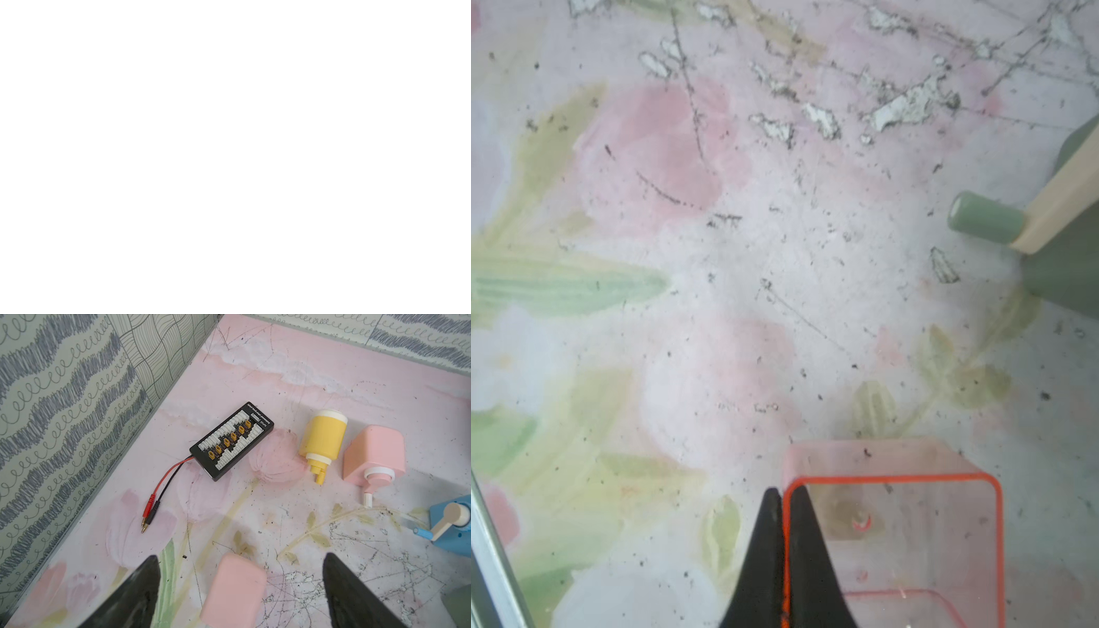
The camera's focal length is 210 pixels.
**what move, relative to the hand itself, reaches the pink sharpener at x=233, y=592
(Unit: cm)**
left: 0.8 cm; down: 12.4 cm; forward: 6.1 cm

